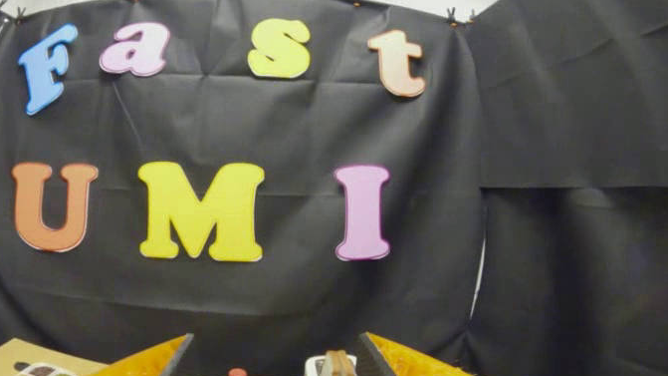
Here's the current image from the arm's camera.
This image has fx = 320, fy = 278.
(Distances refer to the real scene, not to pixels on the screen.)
what is distance between the spot at 526,100 and the spot at 211,232
A rough figure will do.
39 in
Report the point-to-point distance between the spot at 234,307 and the spot at 114,154. A rough figure will do.
24 in
Let me know the depth of the spot at 32,229. A rough figure will do.
25 in
camera to the spot at 211,232 distance pls
A rough figure will do.
32 in
What's the distance from my viewpoint to the spot at 35,157? A rough figure will do.
26 in
20 in — is the spot at 136,8 closer than that to the camera?
no
What's the distance to the spot at 526,100 from the camera position? A rough figure will do.
31 in
